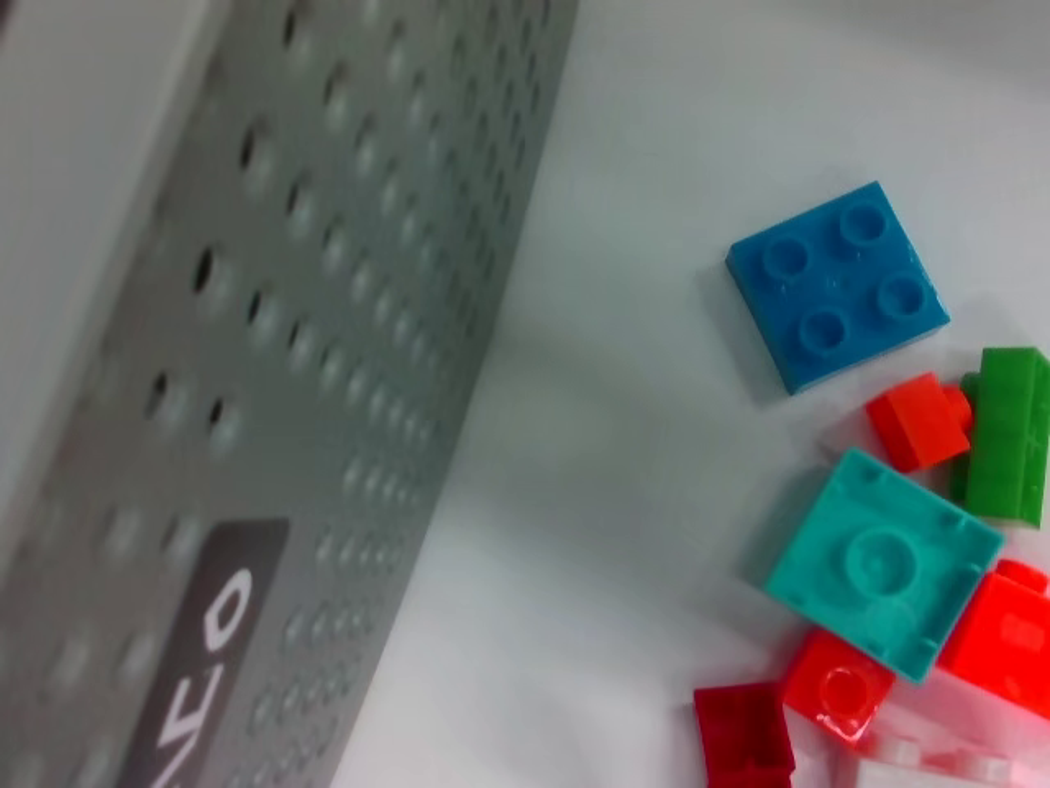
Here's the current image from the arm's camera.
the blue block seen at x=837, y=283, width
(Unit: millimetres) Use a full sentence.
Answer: The estimated width of the blue block seen at x=837, y=283 is 32 mm.
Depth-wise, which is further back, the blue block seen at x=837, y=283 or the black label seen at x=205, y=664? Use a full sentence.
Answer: Between the blue block seen at x=837, y=283 and the black label seen at x=205, y=664, the more distant from the lens is the blue block.
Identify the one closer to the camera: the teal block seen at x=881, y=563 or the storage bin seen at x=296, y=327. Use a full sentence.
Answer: Between the teal block seen at x=881, y=563 and the storage bin seen at x=296, y=327, the one that comes first in depth is the storage bin.
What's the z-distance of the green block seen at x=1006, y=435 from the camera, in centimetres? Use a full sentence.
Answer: Measured from the camera, the green block seen at x=1006, y=435 is 18.0 cm away.
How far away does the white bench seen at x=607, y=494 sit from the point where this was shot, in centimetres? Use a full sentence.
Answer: The white bench seen at x=607, y=494 lies at roughly 19.7 cm from the camera.
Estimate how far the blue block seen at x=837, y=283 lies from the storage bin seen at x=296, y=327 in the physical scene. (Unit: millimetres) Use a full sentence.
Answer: The distance of the storage bin seen at x=296, y=327 from the blue block seen at x=837, y=283 is about 127 mm.
